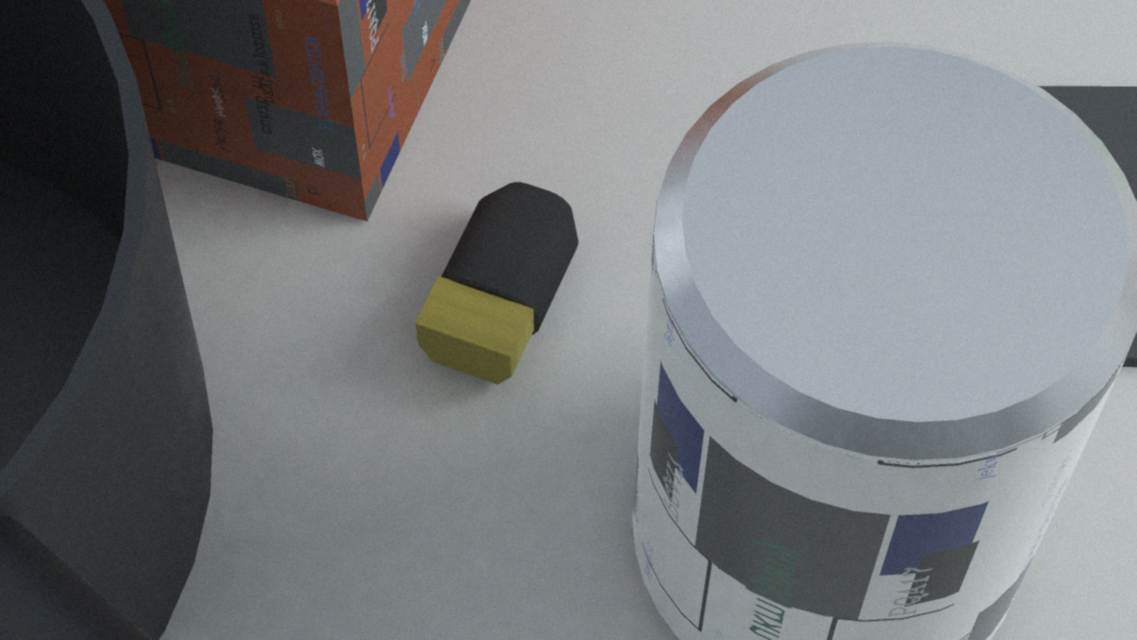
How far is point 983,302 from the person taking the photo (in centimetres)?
31.4

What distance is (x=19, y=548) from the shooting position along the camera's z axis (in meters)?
0.311

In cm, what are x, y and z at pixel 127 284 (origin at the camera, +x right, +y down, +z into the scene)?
(-6.8, -0.5, 33.2)

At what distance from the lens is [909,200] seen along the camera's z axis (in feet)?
1.059

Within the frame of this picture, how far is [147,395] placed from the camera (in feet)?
1.163

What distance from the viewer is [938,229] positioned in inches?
12.61

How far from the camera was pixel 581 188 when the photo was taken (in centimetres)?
45.6

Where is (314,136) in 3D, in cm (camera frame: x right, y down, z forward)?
(-5.0, -3.6, 42.9)

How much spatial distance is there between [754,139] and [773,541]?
6.3 centimetres

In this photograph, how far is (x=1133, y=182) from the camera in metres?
0.452

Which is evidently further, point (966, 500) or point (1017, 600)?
point (1017, 600)

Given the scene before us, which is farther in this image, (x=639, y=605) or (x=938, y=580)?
(x=639, y=605)

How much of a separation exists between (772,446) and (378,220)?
0.158 metres

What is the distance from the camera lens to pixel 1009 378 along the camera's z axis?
308 mm

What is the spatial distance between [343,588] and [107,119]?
0.098m

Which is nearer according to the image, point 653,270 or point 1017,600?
point 653,270

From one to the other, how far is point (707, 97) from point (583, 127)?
2.8 centimetres
